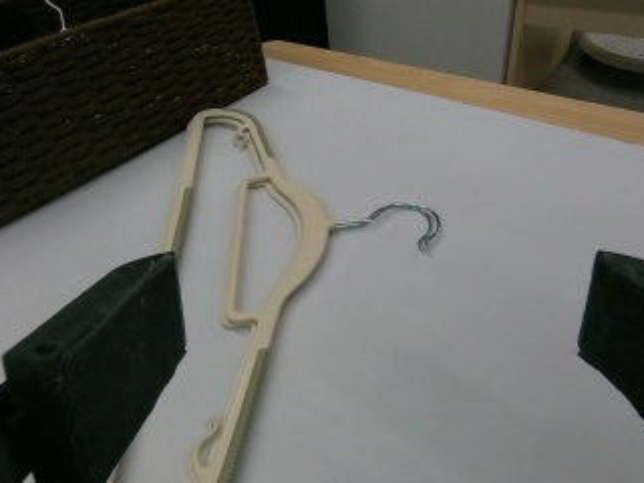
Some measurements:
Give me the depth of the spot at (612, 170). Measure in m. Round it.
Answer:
From the lens, the spot at (612, 170) is about 0.33 m away.
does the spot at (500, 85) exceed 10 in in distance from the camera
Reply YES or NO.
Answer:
YES
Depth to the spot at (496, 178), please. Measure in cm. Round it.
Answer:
The camera sees the spot at (496, 178) at a depth of 34 cm.
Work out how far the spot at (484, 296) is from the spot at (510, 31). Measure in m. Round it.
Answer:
The segment joining the spot at (484, 296) and the spot at (510, 31) has a length of 1.37 m.
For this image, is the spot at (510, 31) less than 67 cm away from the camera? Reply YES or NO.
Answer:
NO
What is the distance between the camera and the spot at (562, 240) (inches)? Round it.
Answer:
From the lens, the spot at (562, 240) is about 11 in away.
